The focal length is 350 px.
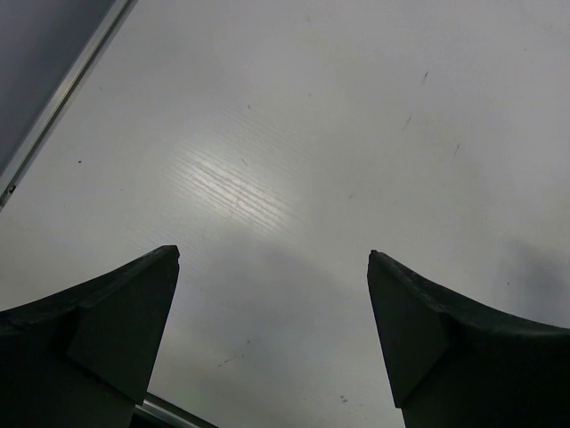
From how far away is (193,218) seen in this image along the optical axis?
353 mm

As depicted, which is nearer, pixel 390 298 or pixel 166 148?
pixel 390 298

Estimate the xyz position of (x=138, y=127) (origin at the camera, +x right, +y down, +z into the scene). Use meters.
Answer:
(-0.147, -0.089, 0.349)

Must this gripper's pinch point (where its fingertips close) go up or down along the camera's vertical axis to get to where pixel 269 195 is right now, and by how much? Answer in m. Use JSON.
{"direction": "up", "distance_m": 0.039}

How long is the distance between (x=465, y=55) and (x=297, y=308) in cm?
33.7

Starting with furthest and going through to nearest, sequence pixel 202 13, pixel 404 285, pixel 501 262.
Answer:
pixel 501 262 > pixel 202 13 > pixel 404 285

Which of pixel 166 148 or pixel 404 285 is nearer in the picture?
pixel 404 285

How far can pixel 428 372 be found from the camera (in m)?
0.085

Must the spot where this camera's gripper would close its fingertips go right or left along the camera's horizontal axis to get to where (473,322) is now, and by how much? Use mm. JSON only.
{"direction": "right", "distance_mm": 45}

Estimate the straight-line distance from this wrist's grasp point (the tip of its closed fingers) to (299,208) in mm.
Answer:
219

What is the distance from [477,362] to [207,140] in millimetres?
331

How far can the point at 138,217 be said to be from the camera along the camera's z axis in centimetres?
34.7

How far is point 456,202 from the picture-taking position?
38.5cm

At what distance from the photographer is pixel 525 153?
39.6 centimetres

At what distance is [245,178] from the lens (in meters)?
0.360

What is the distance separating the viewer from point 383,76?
38.0cm

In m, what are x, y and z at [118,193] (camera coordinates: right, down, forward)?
(-0.166, -0.024, 0.345)

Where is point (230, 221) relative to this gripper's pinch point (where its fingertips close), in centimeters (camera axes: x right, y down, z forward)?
(-5.0, -1.2, 20.7)

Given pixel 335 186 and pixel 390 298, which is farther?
pixel 335 186

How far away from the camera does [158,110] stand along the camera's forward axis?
0.352 metres

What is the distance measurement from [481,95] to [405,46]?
0.337ft

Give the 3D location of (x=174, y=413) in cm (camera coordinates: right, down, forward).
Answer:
(-11.0, 19.5, 34.5)

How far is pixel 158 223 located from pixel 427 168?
29.0 cm

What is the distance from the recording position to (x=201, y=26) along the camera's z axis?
14.14 inches

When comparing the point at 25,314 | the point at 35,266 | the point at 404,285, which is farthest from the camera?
the point at 35,266

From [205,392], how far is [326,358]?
0.419 ft

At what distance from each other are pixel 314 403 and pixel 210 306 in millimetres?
149
